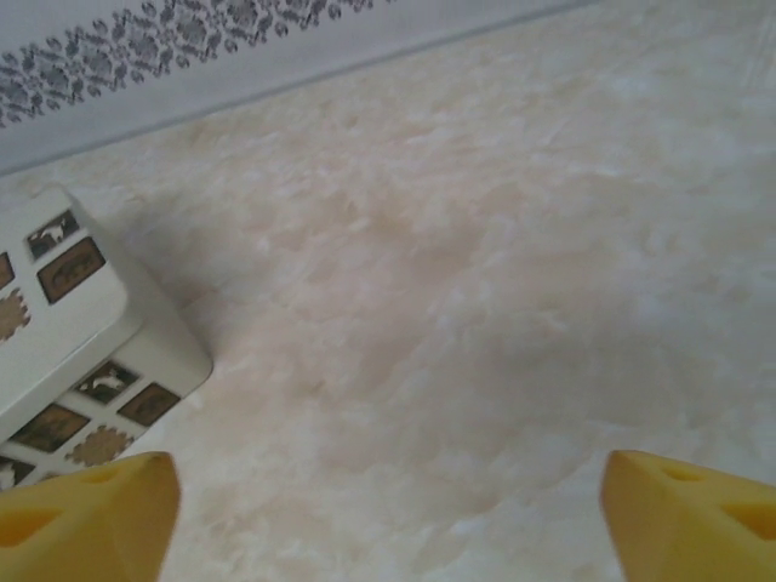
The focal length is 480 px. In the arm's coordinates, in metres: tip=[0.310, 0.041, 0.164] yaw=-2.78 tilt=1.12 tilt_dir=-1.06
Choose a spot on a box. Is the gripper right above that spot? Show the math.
Box: at (101, 354)
Going straight down, the gripper lands at: (492, 573)
Gap right in the picture ~ -0.186 m
Gap up in the picture ~ 0.101 m
Picture right, in the arm's axes = (cos(yaw), sin(yaw)) = (cos(-2.78), sin(-2.78)) = (-0.935, -0.354)
Picture up, in the arm's axes = (-sin(yaw), cos(yaw)) = (0.354, -0.935)
Move = gap right * picture right + gap up * picture up = -0.186 * (-0.935, -0.354) + 0.101 * (0.354, -0.935) = (0.210, -0.029) m
New position = tip + move = (0.310, 0.041) + (0.210, -0.029) = (0.520, 0.012) m
Distance to move = sqrt(0.210**2 + (-0.029)**2) = 0.212 m
Lined up (within 0.02 m)? 0.212 >= 0.02, so no
